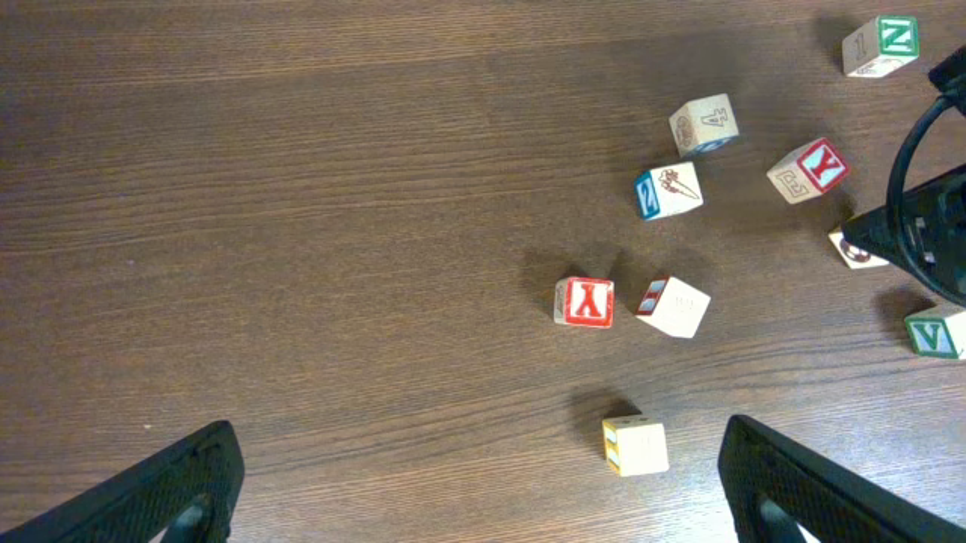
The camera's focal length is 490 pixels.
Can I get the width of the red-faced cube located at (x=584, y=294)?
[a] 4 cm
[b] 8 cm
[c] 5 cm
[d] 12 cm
[a] 4 cm
